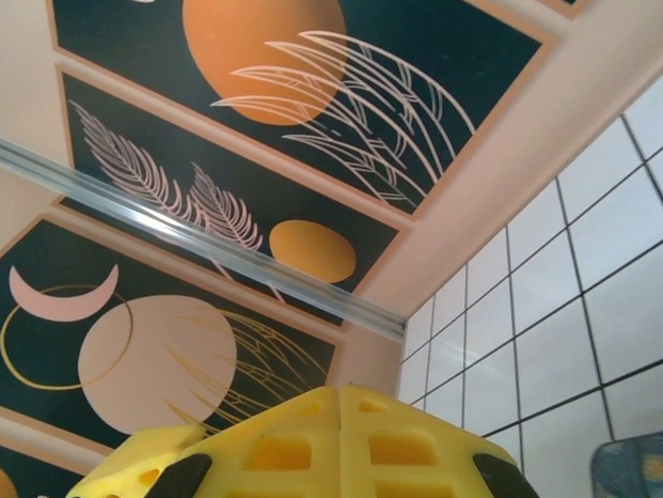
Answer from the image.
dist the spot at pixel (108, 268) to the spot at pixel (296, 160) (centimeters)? 40.2
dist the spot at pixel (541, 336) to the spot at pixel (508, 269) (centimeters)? 13.5
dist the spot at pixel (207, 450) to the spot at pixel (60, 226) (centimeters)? 86.5
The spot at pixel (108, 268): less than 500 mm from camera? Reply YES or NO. NO
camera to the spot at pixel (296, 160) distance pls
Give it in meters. 0.684
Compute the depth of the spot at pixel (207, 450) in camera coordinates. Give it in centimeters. 6.5
